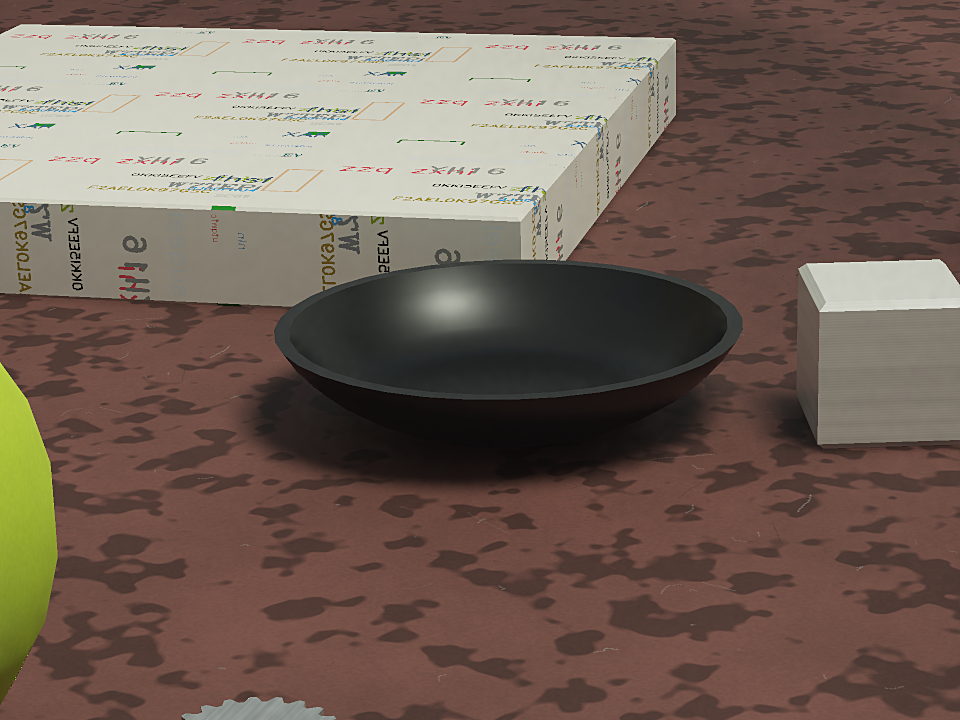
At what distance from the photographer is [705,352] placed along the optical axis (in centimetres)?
51.5

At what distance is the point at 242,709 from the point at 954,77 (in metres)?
0.494

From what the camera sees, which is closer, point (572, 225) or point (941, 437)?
point (941, 437)

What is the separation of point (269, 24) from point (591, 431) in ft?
1.524

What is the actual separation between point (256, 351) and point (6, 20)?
16.50 inches

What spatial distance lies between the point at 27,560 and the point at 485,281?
0.711 feet

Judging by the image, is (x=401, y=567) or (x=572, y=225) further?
(x=572, y=225)

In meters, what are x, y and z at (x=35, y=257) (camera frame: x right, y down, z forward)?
(-0.103, -0.024, 0.604)

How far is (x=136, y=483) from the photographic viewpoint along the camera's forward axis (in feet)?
1.606

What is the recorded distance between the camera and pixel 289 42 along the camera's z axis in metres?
0.770

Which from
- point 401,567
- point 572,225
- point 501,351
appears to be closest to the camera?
point 401,567

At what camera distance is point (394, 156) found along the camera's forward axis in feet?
2.071

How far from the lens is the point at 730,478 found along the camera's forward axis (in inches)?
19.05

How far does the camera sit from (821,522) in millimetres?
462

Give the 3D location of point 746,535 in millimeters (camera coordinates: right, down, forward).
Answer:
(47, 31, 457)

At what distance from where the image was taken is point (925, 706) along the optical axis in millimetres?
391

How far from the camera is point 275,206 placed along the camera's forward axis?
58.9 cm

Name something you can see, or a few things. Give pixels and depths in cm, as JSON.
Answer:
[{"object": "cube", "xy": [879, 353], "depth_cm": 49.0}, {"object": "bowl", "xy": [508, 348], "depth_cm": 54.8}]
